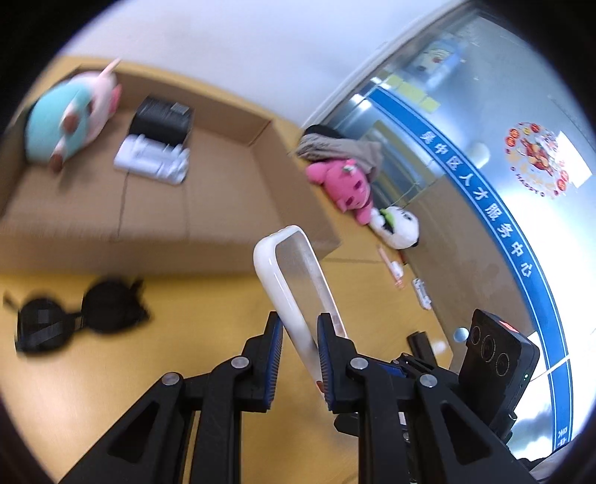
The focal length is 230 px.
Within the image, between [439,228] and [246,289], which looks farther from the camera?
[439,228]

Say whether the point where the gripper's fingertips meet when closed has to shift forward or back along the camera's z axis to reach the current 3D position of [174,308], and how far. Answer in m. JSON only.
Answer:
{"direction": "forward", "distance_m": 0.060}

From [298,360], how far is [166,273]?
6.82 inches

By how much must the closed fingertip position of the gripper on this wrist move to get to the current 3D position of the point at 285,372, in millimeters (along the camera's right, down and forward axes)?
(-15, 91, 98)

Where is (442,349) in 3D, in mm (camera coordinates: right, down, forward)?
(452, 289, 576)

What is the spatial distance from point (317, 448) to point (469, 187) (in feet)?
2.822

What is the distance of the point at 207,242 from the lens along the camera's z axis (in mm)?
163

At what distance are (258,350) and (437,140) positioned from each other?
95.2cm

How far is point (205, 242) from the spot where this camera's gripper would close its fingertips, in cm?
9.0

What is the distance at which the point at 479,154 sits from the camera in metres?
0.576

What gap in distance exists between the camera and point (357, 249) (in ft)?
1.770

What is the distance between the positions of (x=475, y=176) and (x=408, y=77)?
582 mm

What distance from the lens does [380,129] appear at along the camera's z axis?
865mm

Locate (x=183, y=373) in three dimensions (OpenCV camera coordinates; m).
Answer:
(-0.100, 0.100, 0.161)

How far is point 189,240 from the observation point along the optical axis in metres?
0.150

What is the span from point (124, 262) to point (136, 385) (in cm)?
10.0

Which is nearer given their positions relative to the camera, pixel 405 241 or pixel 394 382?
pixel 394 382

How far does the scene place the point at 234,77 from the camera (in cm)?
65.6

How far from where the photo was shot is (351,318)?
14.42 inches

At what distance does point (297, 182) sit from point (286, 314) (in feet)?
0.982

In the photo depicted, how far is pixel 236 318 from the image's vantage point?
231mm

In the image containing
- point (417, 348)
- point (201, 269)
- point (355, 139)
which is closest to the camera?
point (201, 269)

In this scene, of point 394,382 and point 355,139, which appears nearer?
point 394,382

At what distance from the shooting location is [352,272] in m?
0.456

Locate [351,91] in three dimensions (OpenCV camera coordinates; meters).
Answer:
(0.254, -0.805, 0.868)

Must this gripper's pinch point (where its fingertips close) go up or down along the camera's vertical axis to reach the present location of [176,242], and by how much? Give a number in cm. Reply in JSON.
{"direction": "up", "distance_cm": 4.5}

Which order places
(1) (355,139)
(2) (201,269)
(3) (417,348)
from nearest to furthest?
1. (2) (201,269)
2. (3) (417,348)
3. (1) (355,139)
